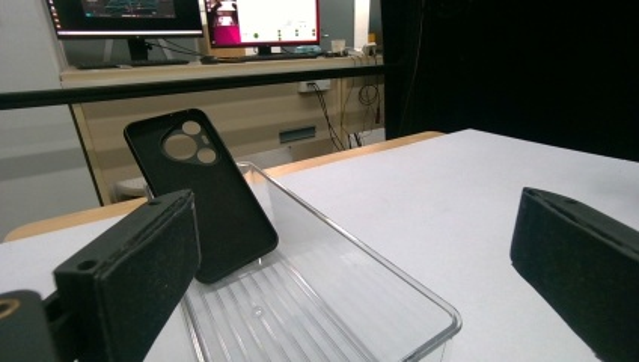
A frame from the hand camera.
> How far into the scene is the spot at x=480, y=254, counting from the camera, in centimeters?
29.8 centimeters
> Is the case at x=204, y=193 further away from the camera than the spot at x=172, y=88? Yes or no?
no
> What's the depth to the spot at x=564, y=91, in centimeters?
112.1 centimeters
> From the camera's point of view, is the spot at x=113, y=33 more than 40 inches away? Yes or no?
yes
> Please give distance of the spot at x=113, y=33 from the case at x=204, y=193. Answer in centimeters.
159.9 centimeters
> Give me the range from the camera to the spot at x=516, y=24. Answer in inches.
48.3 inches
